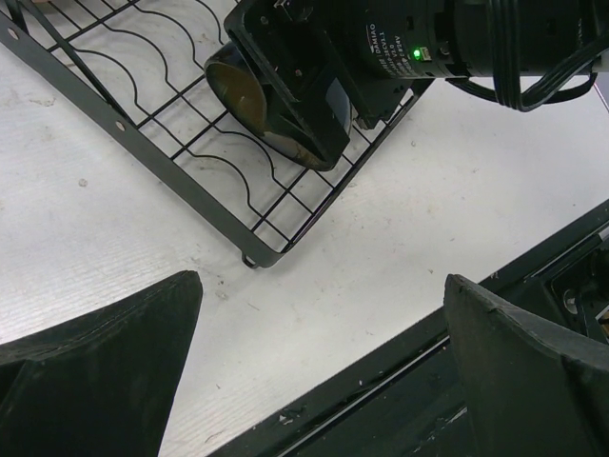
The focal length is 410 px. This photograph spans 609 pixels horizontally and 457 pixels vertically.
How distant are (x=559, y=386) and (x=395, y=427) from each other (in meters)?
0.35

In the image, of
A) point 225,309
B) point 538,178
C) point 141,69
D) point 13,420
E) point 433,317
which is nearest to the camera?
point 13,420

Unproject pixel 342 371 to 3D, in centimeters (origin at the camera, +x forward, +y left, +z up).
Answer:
(37.5, -3.5, -13.2)

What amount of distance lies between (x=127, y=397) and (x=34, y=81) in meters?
0.35

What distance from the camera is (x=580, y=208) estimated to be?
54.4 centimetres

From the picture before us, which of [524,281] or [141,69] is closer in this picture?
[141,69]

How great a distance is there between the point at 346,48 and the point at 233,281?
0.23m

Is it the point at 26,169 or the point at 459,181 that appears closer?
the point at 26,169

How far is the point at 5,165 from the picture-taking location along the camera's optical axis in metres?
0.33

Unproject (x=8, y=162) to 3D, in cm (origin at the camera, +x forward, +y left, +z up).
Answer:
(33.6, 22.9, 5.1)

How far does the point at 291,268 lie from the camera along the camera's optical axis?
38.6cm

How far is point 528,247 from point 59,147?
508 mm

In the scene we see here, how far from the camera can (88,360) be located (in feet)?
0.28

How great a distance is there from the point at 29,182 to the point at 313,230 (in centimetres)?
23.7

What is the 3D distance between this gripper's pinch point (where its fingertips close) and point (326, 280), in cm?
24.8

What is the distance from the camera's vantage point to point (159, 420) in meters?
0.12

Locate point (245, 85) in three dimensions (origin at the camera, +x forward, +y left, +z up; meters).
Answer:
(0.311, 0.044, 0.106)

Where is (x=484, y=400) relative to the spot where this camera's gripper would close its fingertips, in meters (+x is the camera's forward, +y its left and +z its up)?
(-0.046, -0.041, -0.026)

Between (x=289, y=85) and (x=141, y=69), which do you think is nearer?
(x=289, y=85)

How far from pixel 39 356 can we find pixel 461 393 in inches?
16.45

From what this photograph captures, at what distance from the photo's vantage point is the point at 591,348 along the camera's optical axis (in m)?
0.08

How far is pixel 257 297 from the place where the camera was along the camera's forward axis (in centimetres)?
36.8

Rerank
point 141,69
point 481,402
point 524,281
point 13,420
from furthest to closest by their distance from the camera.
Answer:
point 524,281
point 141,69
point 481,402
point 13,420

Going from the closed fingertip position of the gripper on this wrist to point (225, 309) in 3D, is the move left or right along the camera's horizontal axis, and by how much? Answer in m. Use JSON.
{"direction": "left", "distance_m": 0.073}

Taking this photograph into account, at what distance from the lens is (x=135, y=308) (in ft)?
0.35

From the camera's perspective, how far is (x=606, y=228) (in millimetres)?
554

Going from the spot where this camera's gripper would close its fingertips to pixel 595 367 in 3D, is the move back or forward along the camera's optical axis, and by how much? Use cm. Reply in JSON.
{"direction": "back", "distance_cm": 8.6}
